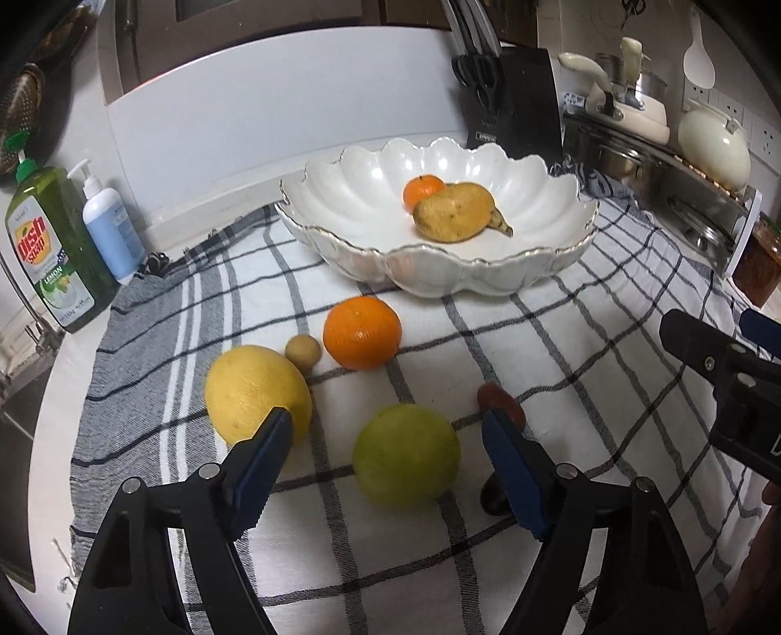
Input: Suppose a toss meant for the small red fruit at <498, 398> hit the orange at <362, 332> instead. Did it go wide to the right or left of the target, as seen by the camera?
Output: Left
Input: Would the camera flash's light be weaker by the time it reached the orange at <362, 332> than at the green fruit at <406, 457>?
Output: Yes
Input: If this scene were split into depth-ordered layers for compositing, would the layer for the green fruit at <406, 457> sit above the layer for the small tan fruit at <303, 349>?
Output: Yes
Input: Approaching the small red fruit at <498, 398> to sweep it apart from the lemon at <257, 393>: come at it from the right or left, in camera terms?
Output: Left
